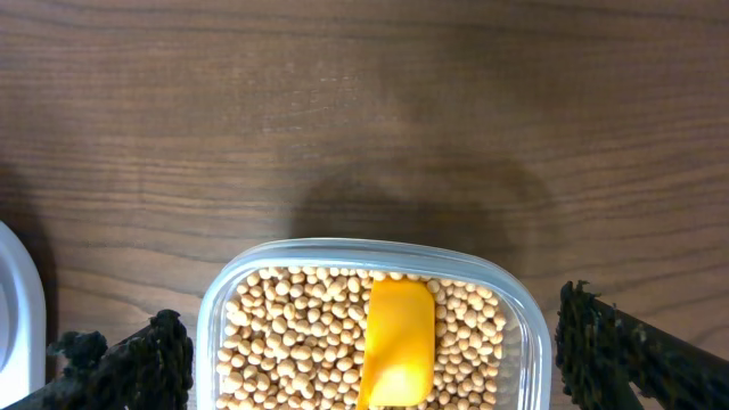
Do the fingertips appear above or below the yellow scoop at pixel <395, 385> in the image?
Above.
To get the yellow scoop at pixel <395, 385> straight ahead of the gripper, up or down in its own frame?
Down.
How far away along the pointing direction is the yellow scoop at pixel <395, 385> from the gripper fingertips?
4 cm.
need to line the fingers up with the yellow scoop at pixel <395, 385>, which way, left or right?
Right.
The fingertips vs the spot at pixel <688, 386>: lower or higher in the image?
Higher.
